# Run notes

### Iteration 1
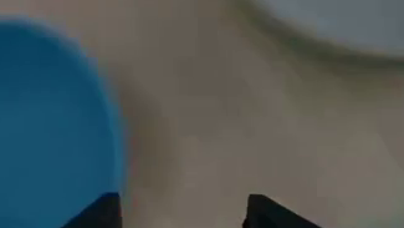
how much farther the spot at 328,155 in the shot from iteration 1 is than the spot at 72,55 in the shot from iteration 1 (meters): 0.038
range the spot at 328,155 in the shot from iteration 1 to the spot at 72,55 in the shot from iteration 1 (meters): 0.155

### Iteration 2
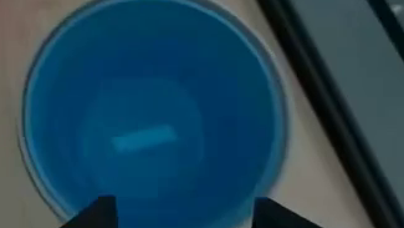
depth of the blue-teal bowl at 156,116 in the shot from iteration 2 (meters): 0.303
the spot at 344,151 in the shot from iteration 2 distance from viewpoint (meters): 0.365
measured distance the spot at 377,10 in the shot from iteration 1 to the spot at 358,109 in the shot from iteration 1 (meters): 0.055
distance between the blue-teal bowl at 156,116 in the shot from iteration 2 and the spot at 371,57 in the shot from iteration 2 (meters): 1.236
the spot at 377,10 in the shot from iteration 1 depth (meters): 0.244
